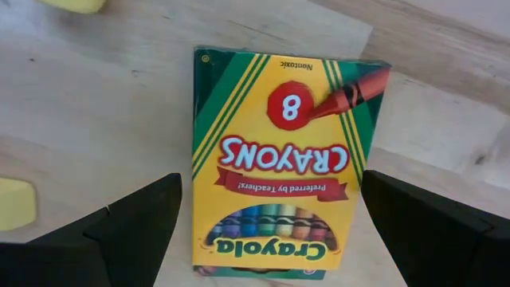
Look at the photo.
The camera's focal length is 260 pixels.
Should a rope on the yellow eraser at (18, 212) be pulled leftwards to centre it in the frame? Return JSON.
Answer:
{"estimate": "no"}
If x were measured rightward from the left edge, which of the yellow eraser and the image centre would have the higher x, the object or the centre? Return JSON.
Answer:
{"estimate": "the centre"}
